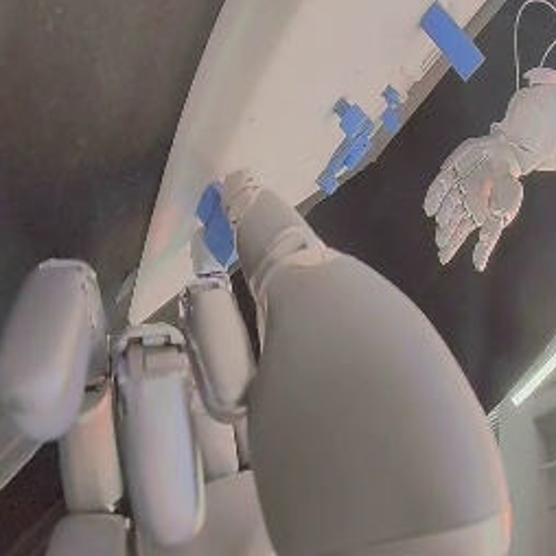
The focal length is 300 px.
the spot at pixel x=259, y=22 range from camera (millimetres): 64
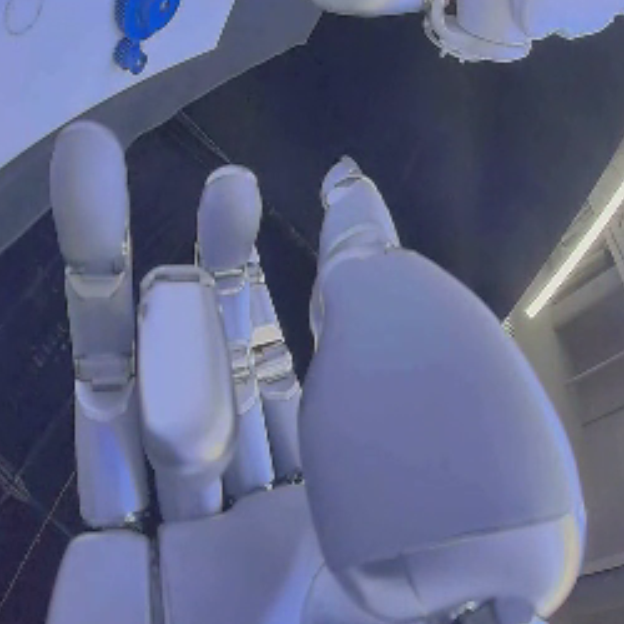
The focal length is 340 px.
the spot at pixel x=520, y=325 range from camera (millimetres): 2131
